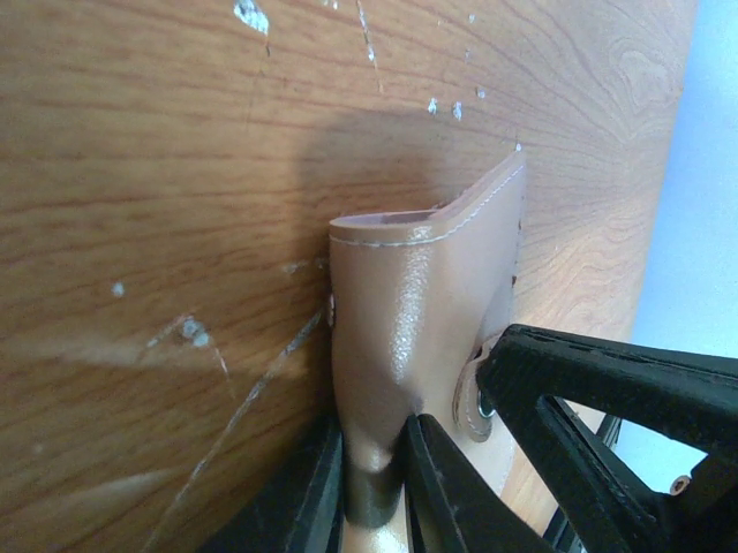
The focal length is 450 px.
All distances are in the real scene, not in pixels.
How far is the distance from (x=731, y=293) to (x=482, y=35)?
0.553 metres

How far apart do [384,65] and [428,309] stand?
0.161ft

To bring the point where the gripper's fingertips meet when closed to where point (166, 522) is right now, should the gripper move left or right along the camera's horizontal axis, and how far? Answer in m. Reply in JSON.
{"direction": "left", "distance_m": 0.032}

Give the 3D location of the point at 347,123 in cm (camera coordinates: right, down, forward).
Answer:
(-0.3, -2.9, 8.4)

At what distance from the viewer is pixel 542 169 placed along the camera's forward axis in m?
0.173

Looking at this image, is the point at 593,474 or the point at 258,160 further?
the point at 593,474

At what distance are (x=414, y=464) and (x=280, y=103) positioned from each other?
65mm

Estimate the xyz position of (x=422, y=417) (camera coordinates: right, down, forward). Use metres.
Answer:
(0.011, 0.027, 0.088)

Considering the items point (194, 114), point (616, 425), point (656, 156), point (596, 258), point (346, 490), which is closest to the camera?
point (194, 114)

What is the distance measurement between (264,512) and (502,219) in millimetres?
78

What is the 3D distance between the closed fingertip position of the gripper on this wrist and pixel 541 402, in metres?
0.041

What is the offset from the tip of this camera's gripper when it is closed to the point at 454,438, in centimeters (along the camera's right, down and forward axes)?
(2.0, 0.4, 1.3)

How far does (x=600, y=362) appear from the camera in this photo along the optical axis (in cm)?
9.6

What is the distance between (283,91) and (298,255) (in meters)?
0.027

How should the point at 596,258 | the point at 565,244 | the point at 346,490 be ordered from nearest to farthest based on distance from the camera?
the point at 346,490 → the point at 565,244 → the point at 596,258

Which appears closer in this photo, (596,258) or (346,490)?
(346,490)

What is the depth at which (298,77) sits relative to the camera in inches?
2.86

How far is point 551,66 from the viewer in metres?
0.159

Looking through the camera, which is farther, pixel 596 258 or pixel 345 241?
pixel 596 258

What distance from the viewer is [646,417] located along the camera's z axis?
90 mm

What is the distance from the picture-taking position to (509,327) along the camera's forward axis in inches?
4.38

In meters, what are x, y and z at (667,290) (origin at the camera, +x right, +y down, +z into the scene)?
(0.366, 0.016, 0.542)

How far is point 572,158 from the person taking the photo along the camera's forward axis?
20.2 cm

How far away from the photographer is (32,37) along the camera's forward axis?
4.5 cm

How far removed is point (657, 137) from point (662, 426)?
0.392 m

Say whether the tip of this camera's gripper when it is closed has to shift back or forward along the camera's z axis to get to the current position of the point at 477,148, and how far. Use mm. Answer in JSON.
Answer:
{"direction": "forward", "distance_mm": 32}

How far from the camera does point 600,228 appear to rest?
27.6 cm
